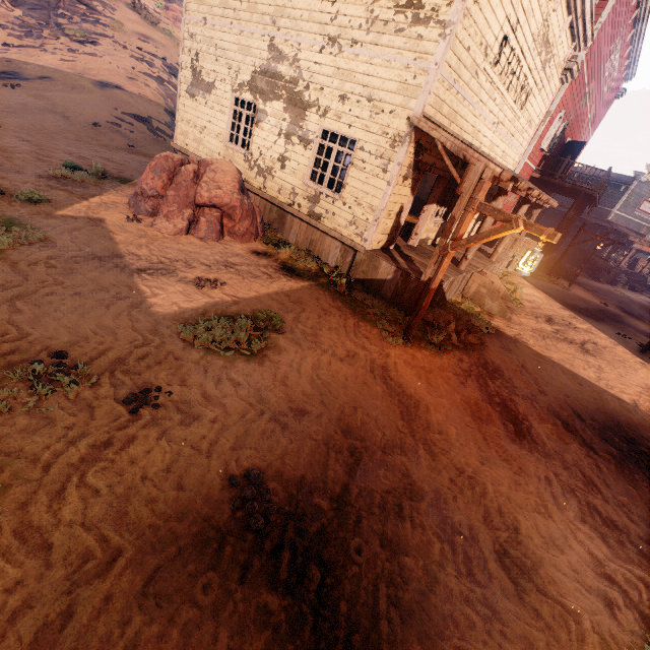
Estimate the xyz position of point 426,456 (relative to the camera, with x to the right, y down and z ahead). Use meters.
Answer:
(1.39, 1.81, 4.48)

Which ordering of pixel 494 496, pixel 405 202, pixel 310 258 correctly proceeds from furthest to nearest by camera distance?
pixel 310 258, pixel 405 202, pixel 494 496

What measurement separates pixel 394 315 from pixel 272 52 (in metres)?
8.22

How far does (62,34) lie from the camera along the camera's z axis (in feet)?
65.2

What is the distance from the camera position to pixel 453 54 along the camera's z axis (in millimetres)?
6891

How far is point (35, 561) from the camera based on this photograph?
95.3 inches

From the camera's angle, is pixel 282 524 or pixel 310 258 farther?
pixel 310 258

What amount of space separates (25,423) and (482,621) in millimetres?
4764

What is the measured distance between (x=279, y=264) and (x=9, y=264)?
5217 millimetres

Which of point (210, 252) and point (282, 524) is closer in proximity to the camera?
point (282, 524)

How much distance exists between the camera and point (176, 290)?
19.9ft

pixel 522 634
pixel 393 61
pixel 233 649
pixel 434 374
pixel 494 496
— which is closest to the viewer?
pixel 233 649

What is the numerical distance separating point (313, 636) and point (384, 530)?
117cm

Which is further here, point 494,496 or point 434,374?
point 434,374

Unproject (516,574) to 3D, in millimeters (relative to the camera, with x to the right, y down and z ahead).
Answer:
(2042, 2660, 3467)

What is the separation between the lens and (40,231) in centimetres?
634

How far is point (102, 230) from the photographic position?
23.6 feet

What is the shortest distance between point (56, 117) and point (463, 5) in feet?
52.1

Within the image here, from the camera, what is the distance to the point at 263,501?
3.31 meters

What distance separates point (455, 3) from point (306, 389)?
7.81 metres

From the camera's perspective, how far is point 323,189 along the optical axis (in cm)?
908

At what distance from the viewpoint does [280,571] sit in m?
2.84

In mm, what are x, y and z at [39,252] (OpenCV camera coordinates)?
(-5065, -1287, 5758)
